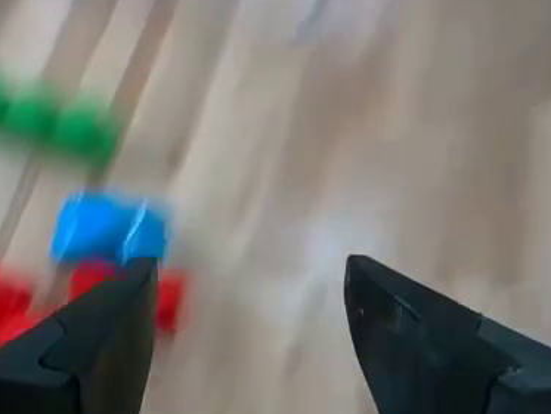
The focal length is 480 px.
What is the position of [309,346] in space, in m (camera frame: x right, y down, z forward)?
(0.018, 0.079, 0.276)

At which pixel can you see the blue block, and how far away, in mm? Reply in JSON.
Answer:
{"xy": [105, 228], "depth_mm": 234}

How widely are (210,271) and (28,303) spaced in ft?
0.334

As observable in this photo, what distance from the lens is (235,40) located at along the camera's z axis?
1.102ft

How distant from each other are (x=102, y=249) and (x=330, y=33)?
222 millimetres

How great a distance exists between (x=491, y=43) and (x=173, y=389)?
0.317 metres

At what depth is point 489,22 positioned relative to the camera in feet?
1.198

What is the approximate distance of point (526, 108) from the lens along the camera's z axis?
1.130 ft

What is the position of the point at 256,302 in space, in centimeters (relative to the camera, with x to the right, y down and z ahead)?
(-1.2, 5.5, 28.0)

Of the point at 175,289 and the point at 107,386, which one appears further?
the point at 175,289

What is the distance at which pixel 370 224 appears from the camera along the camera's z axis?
0.304 metres

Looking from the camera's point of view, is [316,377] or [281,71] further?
[281,71]

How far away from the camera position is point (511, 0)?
0.375 metres

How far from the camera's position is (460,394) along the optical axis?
0.233ft

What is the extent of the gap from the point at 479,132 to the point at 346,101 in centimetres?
8.9

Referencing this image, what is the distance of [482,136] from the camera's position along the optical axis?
13.12 inches

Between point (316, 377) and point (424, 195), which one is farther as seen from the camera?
point (424, 195)

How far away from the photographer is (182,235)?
0.943 feet
